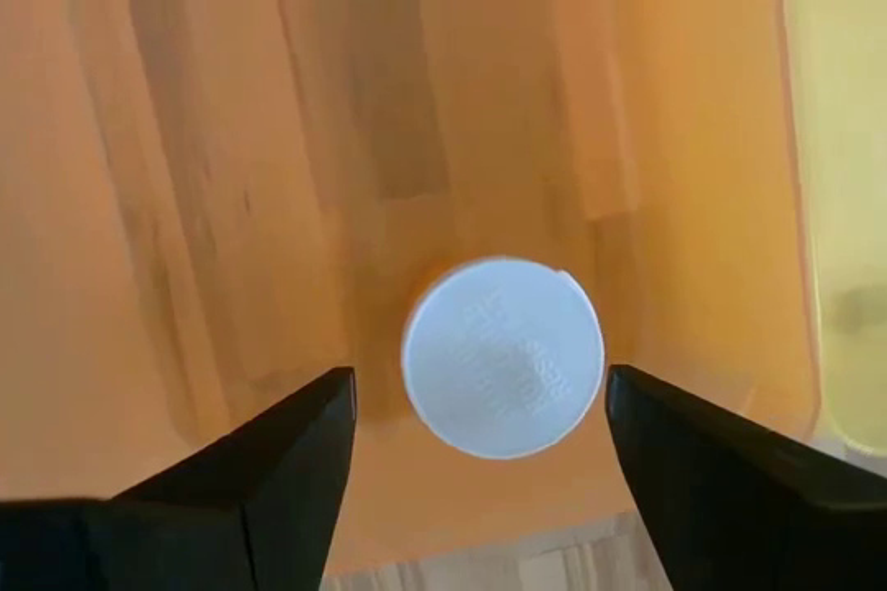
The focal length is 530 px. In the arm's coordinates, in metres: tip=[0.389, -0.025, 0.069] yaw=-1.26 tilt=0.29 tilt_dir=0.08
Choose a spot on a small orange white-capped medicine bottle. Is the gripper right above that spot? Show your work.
Small orange white-capped medicine bottle: at (501, 355)
Going straight down, the gripper lands at: (488, 385)
Offset right in the picture ≈ 0.002 m
Offset up in the picture ≈ 0.007 m
Picture right, in the arm's axes = (cos(yaw), sin(yaw)) = (cos(-1.26), sin(-1.26)) = (0.306, -0.952)
Picture up, in the arm's axes = (-sin(yaw), cos(yaw)) = (0.952, 0.306)
Move = offset right × picture right + offset up × picture up = 0.002 × (0.306, -0.952) + 0.007 × (0.952, 0.306) = (0.007, 0.000) m
New position = tip + move = (0.389, -0.025) + (0.007, 0.000) = (0.396, -0.025) m
Distance to move = √(0.007² + 0.000²) = 0.007 m
Lined up (within 0.02 m)? 0.007 < 0.02, so yes
